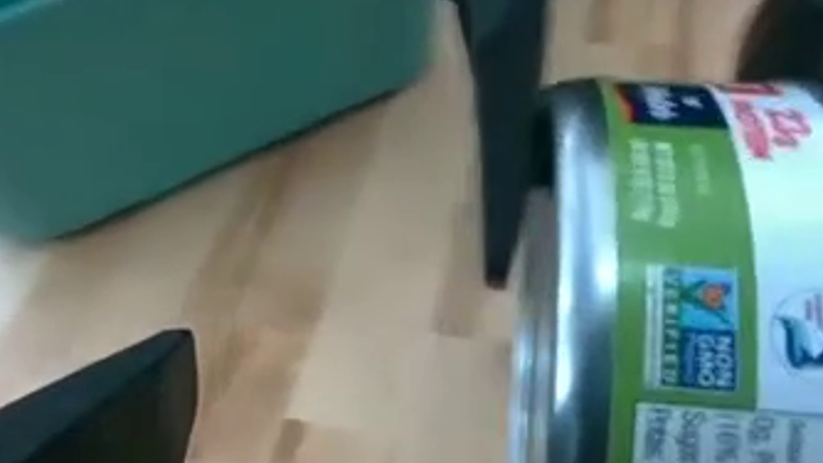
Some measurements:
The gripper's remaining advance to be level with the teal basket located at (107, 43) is 196 mm.
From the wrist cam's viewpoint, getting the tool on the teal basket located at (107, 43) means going up.
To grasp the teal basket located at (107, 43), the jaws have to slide left.
